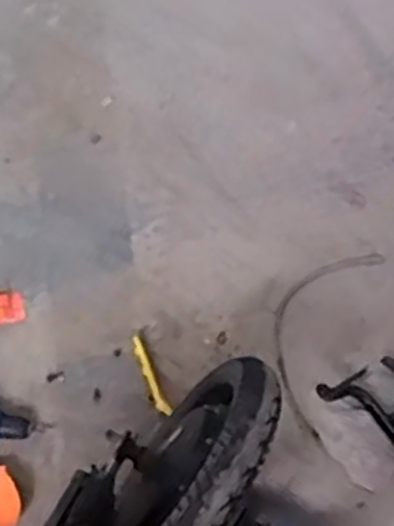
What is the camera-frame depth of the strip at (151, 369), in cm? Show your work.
Edge pixels: (133, 335), (167, 416)
Physical size parallel to the image plane ≈ 13.9 cm
Apparent size = sqrt((167 - 133)^2 + (416 - 335)^2) = 88 px
Focal length ≈ 810 px
Depth = focal length * physical size / apparent size = 810 * 13.9 / 88 = 127.9 cm
